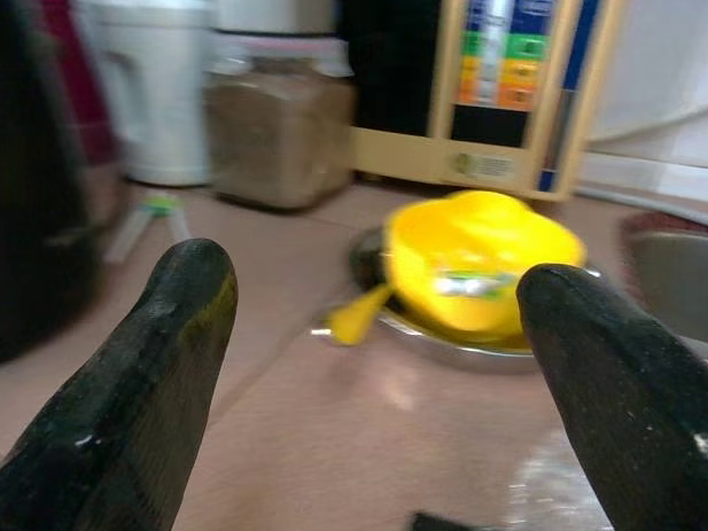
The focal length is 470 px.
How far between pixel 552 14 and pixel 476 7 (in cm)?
5.9

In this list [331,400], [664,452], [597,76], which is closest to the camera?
[664,452]

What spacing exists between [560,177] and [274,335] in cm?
29.8

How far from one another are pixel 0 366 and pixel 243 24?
298mm

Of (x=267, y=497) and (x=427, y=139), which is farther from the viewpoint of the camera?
(x=427, y=139)

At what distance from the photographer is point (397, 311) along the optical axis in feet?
0.87

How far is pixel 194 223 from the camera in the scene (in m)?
0.39

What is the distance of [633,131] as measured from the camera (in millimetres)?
508

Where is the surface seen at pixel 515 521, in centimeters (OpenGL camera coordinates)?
(6.0, -9.4, -16.9)

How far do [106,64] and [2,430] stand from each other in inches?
14.02

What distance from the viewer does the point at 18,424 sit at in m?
0.21

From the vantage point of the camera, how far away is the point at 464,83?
0.40 metres

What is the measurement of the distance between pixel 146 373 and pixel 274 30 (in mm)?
371

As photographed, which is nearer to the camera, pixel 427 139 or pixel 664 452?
pixel 664 452

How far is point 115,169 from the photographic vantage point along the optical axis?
496 mm

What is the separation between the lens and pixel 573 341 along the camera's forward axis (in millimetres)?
81

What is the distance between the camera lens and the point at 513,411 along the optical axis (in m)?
0.23

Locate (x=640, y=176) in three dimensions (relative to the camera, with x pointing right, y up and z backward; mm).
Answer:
(331, 103, -528)

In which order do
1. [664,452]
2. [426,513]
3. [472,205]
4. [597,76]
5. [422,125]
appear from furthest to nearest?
1. [422,125]
2. [597,76]
3. [472,205]
4. [426,513]
5. [664,452]

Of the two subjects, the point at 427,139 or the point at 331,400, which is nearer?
the point at 331,400

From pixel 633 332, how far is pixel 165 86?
44.0 cm

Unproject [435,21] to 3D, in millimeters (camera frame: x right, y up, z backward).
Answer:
(70, 209, -391)

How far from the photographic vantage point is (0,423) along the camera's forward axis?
21.0 cm
